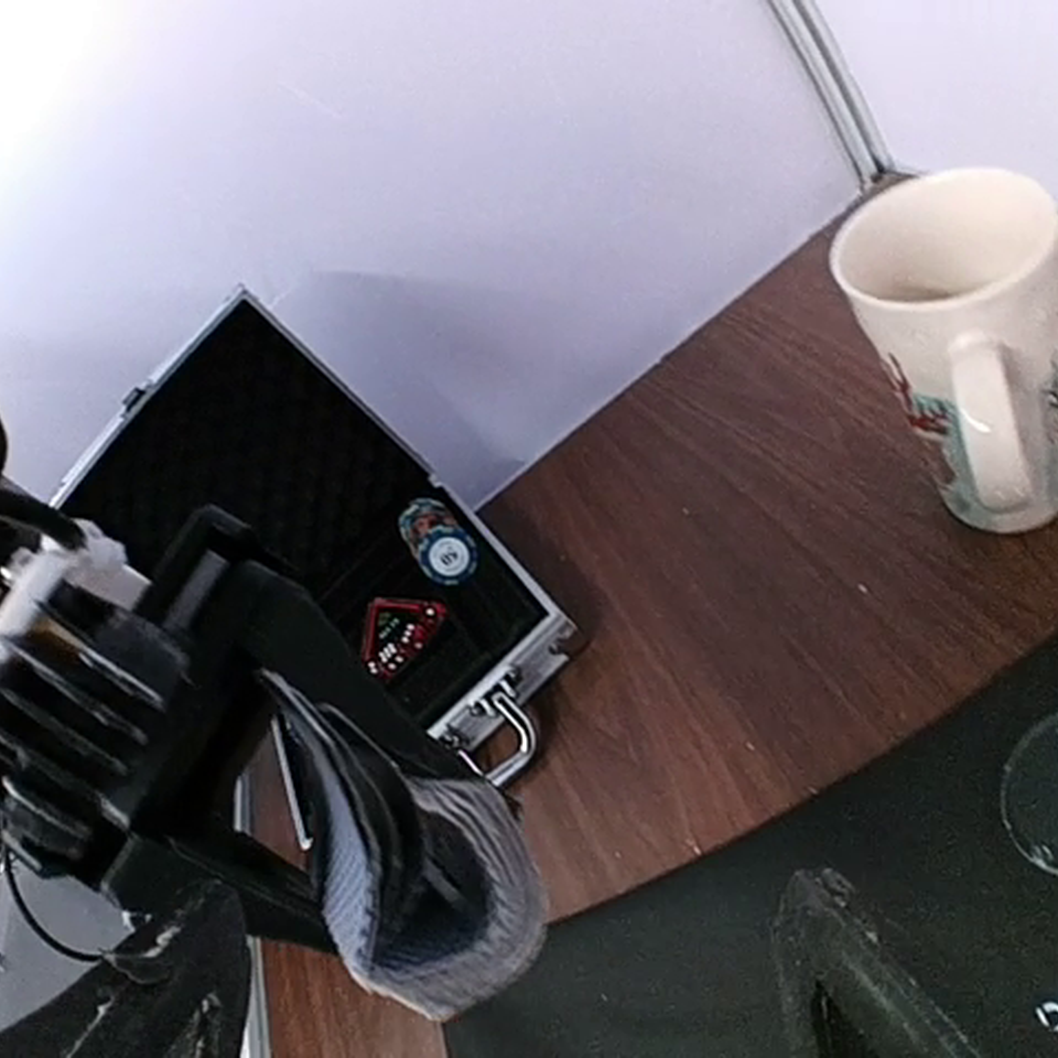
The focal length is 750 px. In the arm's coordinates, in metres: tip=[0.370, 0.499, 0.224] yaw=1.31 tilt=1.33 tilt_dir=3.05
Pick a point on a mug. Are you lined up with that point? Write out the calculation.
Mug: at (953, 276)
Spot straight below the gripper: (848, 1043)
Gap right in the image ≈ 0.162 m
Gap up in the image ≈ 0.234 m
Image right, in the arm's axes = (cos(yaw), sin(yaw)) = (cos(1.31), sin(1.31)) = (0.258, 0.966)
Image up, in the arm's axes = (-sin(yaw), cos(yaw)) = (-0.966, 0.258)
Move = gap right × image right + gap up × image up = 0.162 × (0.258, 0.966) + 0.234 × (-0.966, 0.258) = (-0.184, 0.217) m
New position = tip + move = (0.370, 0.499) + (-0.184, 0.217) = (0.186, 0.716) m
Distance to move = √((-0.184)² + 0.217²) = 0.285 m
Lined up (within 0.02 m)? 0.285 ≥ 0.02, so no
